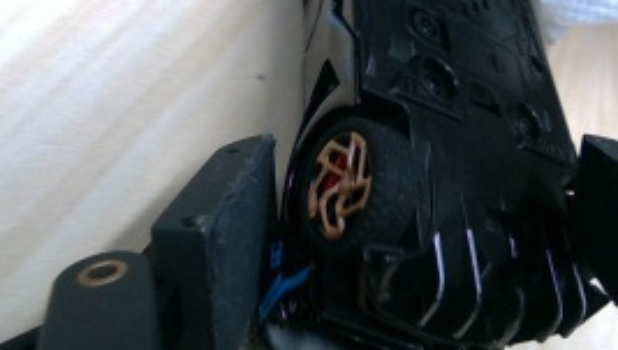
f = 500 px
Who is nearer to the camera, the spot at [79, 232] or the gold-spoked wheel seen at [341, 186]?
The gold-spoked wheel seen at [341, 186].
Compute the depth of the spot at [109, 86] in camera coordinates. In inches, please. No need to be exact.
5 inches.
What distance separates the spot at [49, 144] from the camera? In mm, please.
109 millimetres.
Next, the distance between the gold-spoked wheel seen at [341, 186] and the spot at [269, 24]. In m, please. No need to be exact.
0.07 metres.
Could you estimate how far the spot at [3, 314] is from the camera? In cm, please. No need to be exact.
10 centimetres.
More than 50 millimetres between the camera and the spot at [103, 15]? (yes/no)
Yes.
